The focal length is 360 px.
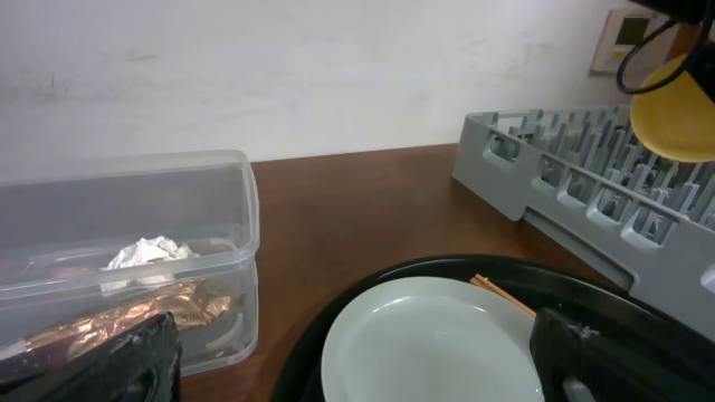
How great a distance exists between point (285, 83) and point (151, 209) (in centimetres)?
29.7

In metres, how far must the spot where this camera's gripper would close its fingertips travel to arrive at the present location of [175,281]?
0.179

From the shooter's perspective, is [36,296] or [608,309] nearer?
[36,296]

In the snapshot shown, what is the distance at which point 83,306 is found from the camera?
0.219 meters

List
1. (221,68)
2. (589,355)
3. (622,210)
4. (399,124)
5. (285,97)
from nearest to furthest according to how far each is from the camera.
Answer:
(589,355)
(622,210)
(221,68)
(285,97)
(399,124)

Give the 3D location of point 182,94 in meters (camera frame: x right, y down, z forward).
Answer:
(-0.259, -0.159, 0.532)

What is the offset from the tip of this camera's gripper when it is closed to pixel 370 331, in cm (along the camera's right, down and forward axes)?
(1.1, 7.5, 20.9)

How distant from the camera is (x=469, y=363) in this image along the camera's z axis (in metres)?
0.287

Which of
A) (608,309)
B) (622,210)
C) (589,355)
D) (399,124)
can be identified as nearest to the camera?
(589,355)

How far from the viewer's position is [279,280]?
0.369m

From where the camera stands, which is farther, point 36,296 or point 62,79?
point 62,79

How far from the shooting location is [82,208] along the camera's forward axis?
1.197 feet

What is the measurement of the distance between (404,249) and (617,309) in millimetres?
213

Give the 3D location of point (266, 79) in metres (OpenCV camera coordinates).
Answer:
(-0.143, -0.191, 0.565)

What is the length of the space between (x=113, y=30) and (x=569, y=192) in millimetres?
607

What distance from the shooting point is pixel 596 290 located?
35.0 centimetres

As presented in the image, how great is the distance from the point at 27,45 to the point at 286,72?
12.69 inches

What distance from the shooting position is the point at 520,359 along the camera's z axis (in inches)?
11.47

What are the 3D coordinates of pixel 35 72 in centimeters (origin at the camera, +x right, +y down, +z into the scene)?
(-41.3, -16.6, 45.9)

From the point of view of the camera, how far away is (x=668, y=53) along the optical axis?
34.18 inches

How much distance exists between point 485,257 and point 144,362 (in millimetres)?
356

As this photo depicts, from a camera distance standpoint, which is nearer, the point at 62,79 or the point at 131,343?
the point at 131,343

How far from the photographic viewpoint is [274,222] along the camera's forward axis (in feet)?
1.510

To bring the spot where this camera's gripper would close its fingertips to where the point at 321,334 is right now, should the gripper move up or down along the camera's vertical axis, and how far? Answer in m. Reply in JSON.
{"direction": "down", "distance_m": 0.074}

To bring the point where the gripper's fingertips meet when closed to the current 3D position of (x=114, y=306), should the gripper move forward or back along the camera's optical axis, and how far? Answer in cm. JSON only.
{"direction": "forward", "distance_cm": 13.4}

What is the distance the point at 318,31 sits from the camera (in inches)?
22.06

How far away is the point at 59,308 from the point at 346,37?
51.7cm
